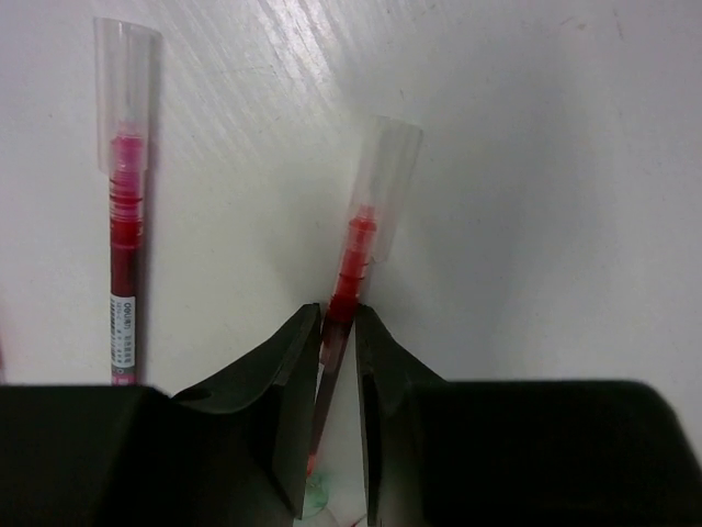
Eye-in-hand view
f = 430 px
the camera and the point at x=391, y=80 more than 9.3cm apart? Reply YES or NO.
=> YES
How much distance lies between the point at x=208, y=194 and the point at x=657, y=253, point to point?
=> My estimate is 14.5cm.
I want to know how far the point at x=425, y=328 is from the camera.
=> Somewhere near 15.1cm.
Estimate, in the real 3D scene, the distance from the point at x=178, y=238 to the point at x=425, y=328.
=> Around 9.0cm, point to point.
